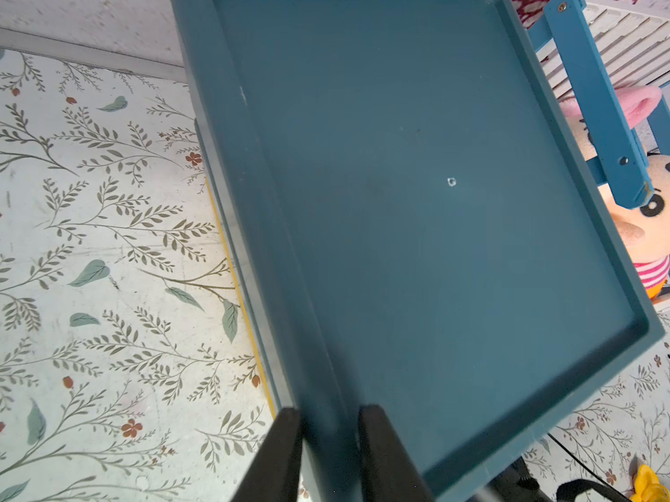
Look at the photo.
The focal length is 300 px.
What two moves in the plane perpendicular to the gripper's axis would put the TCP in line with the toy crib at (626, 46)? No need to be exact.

Right: 11 inches; up: 5 inches

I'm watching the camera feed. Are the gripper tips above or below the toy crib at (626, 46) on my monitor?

Below

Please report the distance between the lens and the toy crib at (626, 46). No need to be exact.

Approximately 12 inches

